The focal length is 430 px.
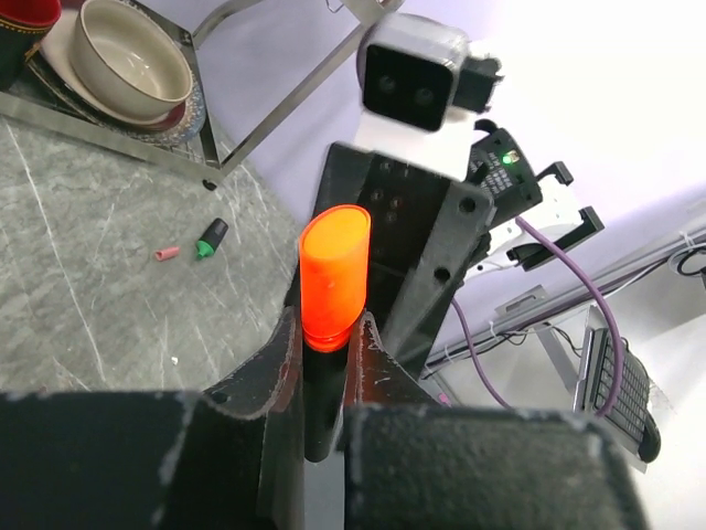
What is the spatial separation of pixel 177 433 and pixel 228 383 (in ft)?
0.172

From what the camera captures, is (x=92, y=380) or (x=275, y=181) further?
(x=275, y=181)

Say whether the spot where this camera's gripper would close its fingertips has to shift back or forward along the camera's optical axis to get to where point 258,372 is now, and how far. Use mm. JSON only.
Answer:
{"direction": "back", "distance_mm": 59}

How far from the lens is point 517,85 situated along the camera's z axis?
70.7 cm

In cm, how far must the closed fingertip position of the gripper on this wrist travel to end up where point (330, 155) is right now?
8.4

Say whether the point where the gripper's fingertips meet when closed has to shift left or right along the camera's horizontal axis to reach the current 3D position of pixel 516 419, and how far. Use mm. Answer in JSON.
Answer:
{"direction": "right", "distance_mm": 19}

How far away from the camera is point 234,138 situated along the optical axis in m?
0.872

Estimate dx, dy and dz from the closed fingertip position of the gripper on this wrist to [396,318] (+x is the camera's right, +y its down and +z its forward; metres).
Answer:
(0.024, 0.003, 0.026)

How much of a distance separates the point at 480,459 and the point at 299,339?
8.4cm

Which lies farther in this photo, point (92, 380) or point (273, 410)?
point (92, 380)

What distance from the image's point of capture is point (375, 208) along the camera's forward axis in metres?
0.207

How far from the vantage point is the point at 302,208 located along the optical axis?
893mm

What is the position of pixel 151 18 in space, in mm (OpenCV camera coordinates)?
(-318, -397, 679)

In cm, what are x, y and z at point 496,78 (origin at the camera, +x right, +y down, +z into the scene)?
(6.4, -8.3, 18.8)

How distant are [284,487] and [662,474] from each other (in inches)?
51.93

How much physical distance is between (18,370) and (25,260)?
0.111 metres

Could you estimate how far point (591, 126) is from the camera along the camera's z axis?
27.70 inches

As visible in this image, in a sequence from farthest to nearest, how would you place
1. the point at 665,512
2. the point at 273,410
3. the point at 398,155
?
the point at 665,512 → the point at 398,155 → the point at 273,410

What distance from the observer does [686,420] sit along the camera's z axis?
96.1 centimetres

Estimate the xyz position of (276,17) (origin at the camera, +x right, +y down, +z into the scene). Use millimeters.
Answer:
(-133, -444, 760)

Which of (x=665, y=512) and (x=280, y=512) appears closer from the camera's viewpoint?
(x=280, y=512)

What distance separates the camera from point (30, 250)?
1.372 feet

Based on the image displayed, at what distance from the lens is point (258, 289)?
2.156 feet

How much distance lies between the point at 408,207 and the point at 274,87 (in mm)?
702

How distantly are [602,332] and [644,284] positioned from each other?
0.287m

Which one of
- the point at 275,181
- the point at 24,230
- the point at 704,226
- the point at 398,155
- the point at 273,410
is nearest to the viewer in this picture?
the point at 273,410

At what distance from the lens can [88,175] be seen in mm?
517
